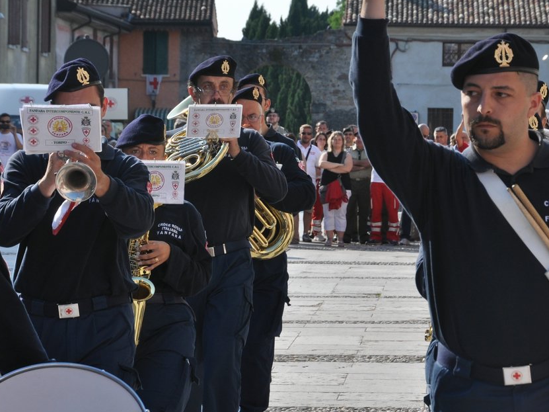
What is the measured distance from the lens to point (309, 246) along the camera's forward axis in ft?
73.6

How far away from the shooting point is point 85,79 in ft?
18.4

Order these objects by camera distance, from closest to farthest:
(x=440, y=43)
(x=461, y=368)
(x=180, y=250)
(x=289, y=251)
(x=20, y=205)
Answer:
(x=461, y=368) < (x=20, y=205) < (x=180, y=250) < (x=289, y=251) < (x=440, y=43)

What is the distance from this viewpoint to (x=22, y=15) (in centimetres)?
4459

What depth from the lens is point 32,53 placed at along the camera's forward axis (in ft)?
151

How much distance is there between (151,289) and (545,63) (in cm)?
5119

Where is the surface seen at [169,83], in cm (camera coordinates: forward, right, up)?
(6124, -498, 580)

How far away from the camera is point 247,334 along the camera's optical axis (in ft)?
23.3

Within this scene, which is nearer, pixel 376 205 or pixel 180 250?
pixel 180 250

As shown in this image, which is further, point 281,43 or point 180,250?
point 281,43

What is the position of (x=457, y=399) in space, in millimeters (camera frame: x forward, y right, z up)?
(3901, 552, -582)

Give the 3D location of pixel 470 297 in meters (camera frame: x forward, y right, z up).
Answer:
(3.92, 0.60, -0.28)

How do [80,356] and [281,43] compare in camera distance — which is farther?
[281,43]

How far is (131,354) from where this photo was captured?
5.28 metres

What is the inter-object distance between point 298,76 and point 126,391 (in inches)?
2190

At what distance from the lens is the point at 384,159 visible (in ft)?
13.1

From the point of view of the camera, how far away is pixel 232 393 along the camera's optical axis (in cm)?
654

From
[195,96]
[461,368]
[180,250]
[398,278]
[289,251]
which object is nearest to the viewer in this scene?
[461,368]

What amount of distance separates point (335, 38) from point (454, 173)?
56.3 meters

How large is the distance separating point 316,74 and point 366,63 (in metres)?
55.8

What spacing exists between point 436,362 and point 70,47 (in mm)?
7684

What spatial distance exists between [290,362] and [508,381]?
6.54m

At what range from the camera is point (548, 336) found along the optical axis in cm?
388
